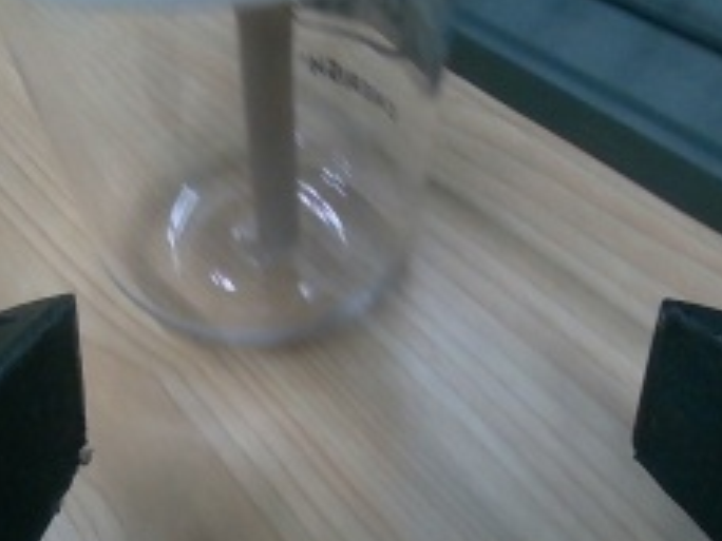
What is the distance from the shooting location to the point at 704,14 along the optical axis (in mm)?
181

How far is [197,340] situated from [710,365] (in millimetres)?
99

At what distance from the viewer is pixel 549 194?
177 mm

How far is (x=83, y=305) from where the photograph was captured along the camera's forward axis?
0.494ft

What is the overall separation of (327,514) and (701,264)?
0.339ft

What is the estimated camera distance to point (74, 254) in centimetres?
15.9

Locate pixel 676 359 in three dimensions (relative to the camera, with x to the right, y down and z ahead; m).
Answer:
(0.039, 0.011, 0.089)

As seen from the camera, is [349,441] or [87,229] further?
[87,229]

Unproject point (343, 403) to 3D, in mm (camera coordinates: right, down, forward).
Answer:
(-4, 27, 139)

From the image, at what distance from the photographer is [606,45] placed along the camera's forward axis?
0.185 meters

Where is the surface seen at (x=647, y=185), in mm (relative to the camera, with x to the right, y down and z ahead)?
(70, -21, 178)

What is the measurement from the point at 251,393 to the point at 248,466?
16 millimetres

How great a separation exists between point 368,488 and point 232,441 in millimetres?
28

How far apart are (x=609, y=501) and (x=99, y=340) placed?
0.107 m

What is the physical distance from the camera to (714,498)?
0.272 feet

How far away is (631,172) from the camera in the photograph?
18.0cm

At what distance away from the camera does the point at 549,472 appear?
132 mm

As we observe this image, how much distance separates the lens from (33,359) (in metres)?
0.074

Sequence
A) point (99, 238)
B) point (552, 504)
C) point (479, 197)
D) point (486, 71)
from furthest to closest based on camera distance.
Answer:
point (486, 71), point (479, 197), point (99, 238), point (552, 504)

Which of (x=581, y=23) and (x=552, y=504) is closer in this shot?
(x=552, y=504)

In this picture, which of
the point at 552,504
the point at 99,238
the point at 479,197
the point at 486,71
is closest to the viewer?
the point at 552,504

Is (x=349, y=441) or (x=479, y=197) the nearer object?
(x=349, y=441)
